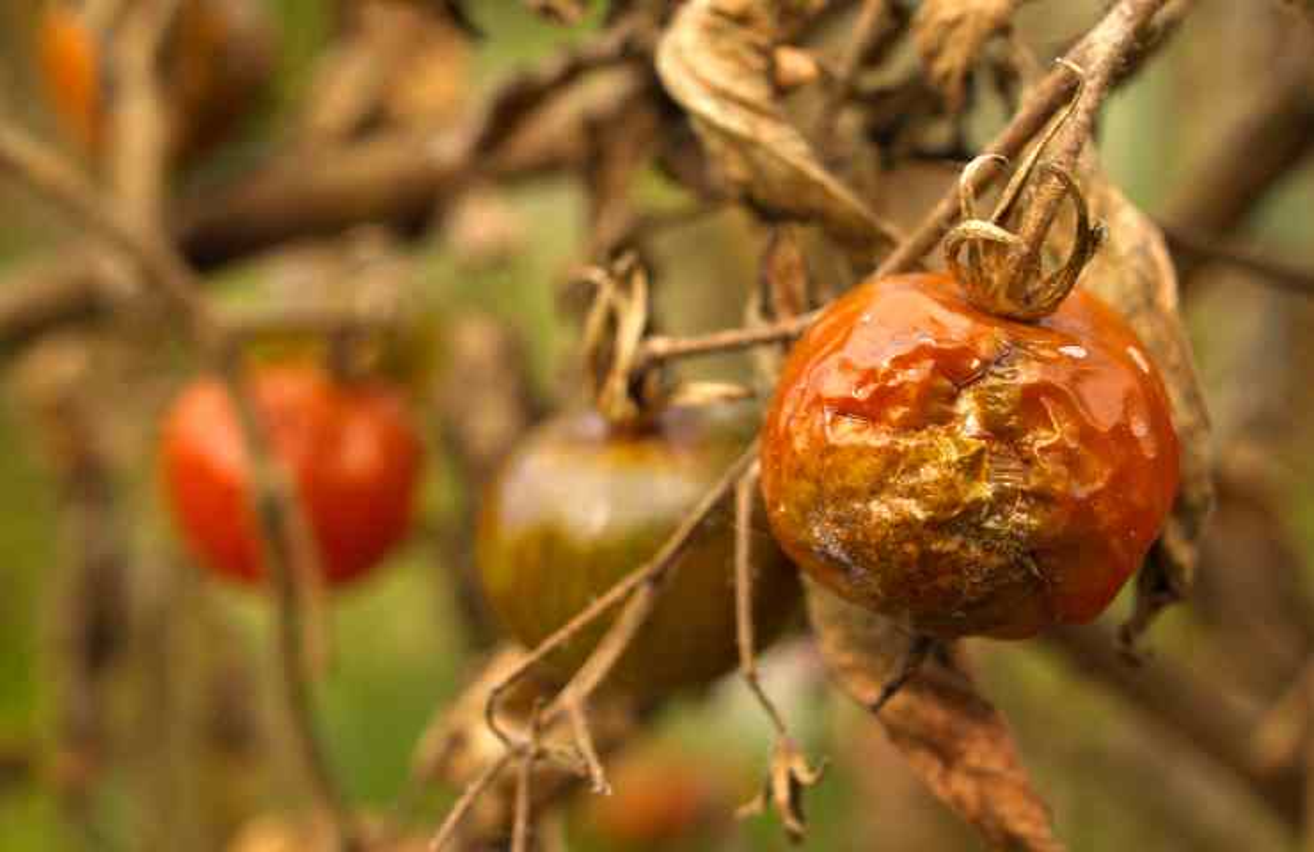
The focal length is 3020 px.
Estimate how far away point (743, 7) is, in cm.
48.4
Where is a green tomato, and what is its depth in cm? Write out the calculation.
Position in the image: (620, 528)
Edge pixels: (492, 485), (787, 613)
Apparent size = sqrt((787 - 492)^2 + (613 - 485)^2) = 322 px
Physical size ≈ 5.2 cm
Depth = focal length * physical size / apparent size = 3020 * 5.2 / 322 = 48.8 cm
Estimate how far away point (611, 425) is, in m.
0.500
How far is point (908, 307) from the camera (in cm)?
39.9
